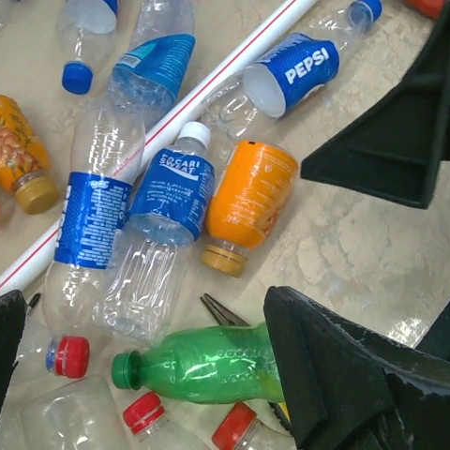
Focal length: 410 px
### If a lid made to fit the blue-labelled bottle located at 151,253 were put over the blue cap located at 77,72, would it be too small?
No

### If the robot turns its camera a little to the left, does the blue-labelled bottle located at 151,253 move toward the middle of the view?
Yes

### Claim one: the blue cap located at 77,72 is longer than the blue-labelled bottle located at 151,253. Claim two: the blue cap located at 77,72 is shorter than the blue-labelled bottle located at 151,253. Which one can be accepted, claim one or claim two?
Claim two

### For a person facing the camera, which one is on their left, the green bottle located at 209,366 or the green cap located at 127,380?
The green bottle

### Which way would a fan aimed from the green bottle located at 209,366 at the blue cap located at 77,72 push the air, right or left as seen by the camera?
Left

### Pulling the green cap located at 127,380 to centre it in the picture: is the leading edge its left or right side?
Right

